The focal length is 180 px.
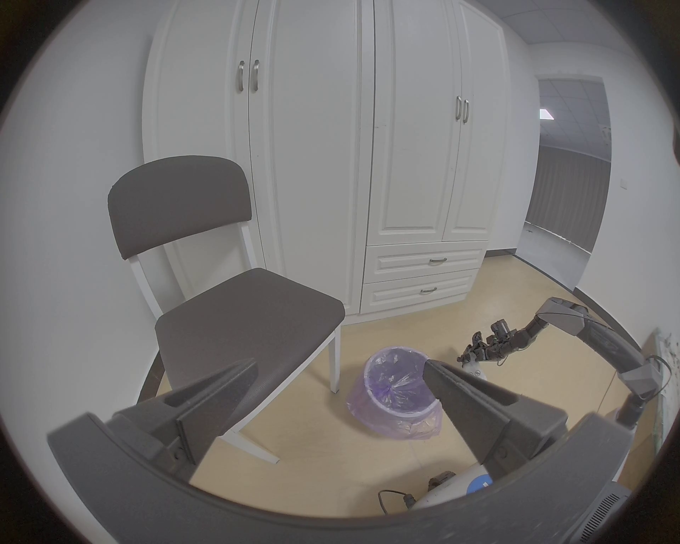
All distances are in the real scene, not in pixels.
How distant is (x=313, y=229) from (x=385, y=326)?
63.6 centimetres

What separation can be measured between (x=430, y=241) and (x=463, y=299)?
64.0 centimetres

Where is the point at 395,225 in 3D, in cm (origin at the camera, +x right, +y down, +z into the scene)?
(22.9, -19.3, 72.2)

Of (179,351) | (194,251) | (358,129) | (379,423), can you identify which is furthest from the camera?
(194,251)

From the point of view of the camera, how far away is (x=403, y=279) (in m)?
0.88

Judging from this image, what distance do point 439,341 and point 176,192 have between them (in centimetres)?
117.5

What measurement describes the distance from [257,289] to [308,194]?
1.148ft

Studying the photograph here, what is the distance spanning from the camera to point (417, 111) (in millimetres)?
502

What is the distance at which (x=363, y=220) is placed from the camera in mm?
678

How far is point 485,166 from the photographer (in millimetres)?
661

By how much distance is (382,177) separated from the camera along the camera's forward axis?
2.000 ft

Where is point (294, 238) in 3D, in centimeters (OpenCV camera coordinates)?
(-16.3, -12.7, 65.3)

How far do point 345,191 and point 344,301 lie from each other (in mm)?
487

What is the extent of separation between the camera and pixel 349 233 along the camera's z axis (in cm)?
69.4

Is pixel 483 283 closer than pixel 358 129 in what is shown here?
No

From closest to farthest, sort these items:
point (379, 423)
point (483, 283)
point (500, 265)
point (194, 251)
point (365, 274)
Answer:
point (379, 423), point (194, 251), point (365, 274), point (483, 283), point (500, 265)

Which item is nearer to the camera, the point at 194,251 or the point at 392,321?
the point at 194,251

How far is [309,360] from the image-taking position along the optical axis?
38.1 cm

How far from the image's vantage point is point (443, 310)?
3.462ft

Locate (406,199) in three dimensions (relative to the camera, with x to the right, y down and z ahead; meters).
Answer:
(0.265, -0.290, 0.674)

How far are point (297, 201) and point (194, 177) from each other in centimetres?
32.4

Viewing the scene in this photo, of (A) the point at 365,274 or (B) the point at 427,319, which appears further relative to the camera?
(B) the point at 427,319

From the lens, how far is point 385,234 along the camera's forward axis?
0.73m
